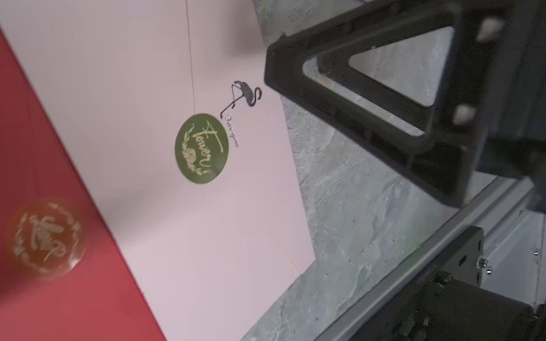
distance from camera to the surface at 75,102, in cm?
12.0 cm
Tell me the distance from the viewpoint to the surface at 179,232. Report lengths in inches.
6.4 in
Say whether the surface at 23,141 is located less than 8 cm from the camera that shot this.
no
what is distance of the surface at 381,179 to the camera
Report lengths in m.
0.283 m
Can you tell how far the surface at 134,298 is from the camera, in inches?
5.9 in
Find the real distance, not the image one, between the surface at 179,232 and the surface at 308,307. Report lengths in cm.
12.1 cm
